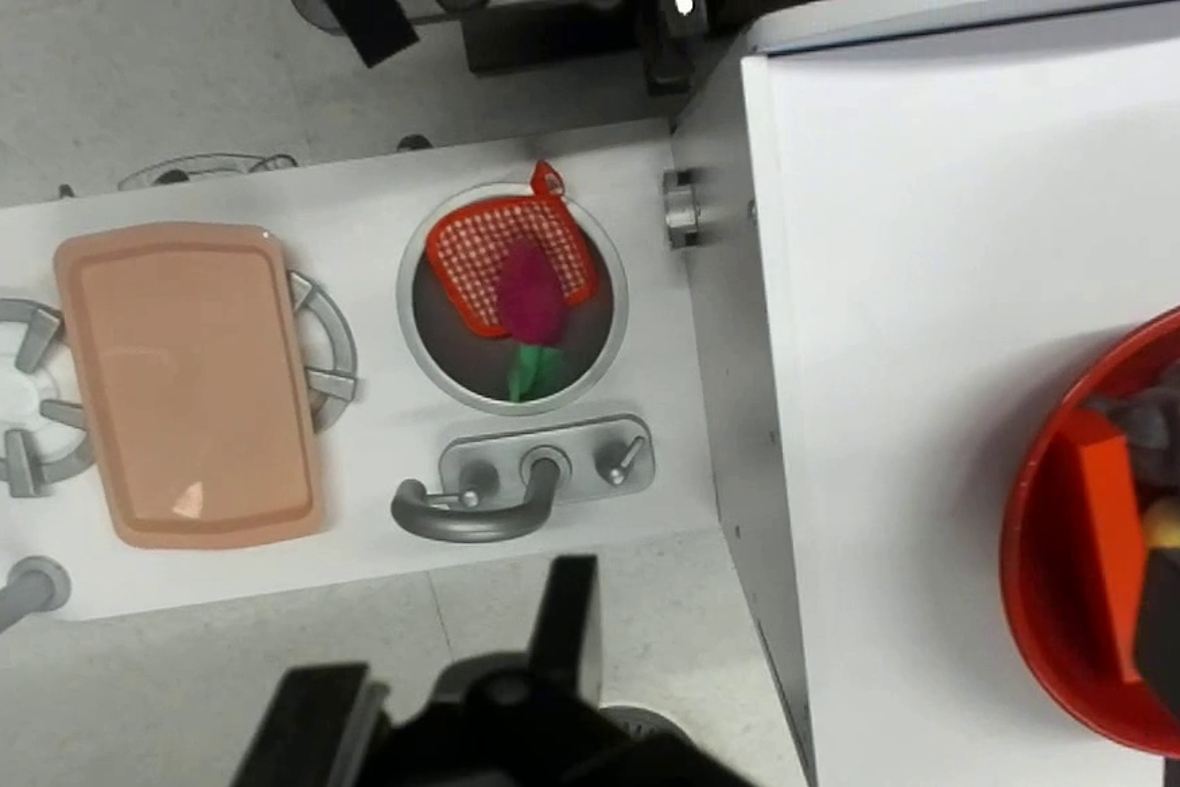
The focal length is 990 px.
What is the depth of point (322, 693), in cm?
11.1
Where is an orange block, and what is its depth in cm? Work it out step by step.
Position in the image: (1089, 449)
Endpoints: (1075, 552), (1143, 537)
Size in the image = √((1143 - 1075)² + (552 - 537)²) = 70 px
Real size ≈ 2.1 cm
Distance = focal length · real size / size in the image = 990 · 2.1 / 70 = 29.7 cm
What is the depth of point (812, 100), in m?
0.323
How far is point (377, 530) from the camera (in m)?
0.756
